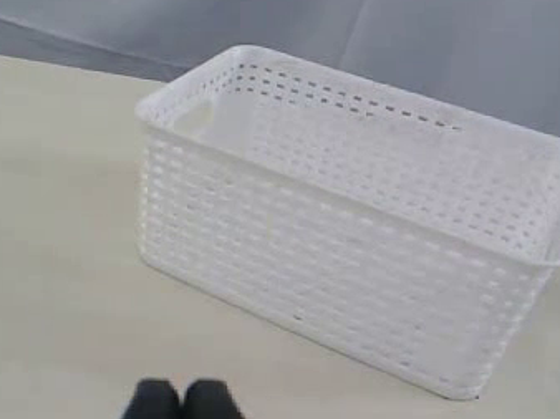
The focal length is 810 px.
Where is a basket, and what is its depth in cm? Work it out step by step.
Pixel: (390, 224)
Edges: (144, 157), (546, 281)
Size in the image = √((546 − 144)² + (281 − 157)²) = 421 px
Actual size ≈ 19.3 cm
Depth = focal length × actual size / size in the image = 810 × 19.3 / 421 = 37.1 cm
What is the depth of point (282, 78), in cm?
54.5
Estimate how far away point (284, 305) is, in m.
0.420
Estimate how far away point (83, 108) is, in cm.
62.2
